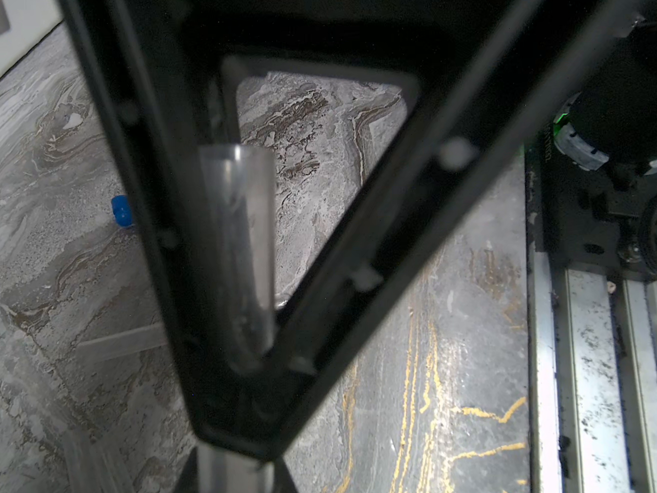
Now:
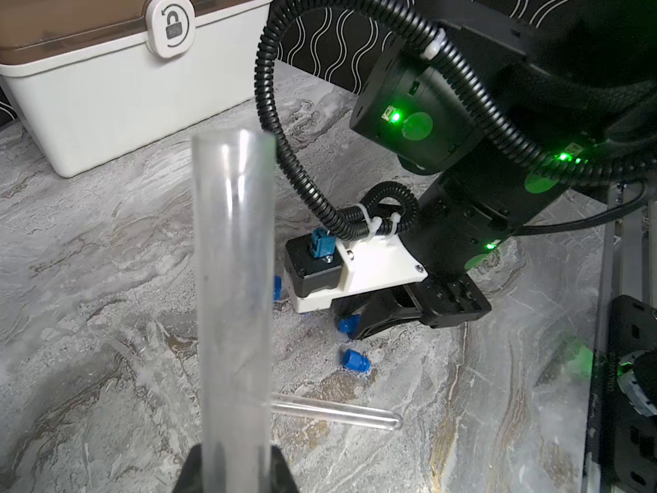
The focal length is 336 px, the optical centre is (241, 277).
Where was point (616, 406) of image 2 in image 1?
[557, 174]
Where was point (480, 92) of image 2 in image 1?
moved
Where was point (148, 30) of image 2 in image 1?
out of view
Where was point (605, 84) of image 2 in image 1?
moved
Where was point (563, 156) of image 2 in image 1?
moved
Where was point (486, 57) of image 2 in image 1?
moved
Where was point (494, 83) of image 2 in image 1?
moved
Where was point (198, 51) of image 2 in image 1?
out of view
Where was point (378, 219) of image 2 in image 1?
moved
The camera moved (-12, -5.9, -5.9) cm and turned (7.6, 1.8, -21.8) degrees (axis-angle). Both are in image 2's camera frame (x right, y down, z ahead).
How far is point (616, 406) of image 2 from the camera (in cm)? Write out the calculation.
Same point in image 1: (557, 174)
Lens distortion: small, but non-square pixels can throw off triangulation
Depth by eye ≈ 29.8 cm
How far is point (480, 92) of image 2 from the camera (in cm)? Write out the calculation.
Same point in image 1: it moved, so can't triangulate
Depth by eye ≈ 15.2 cm
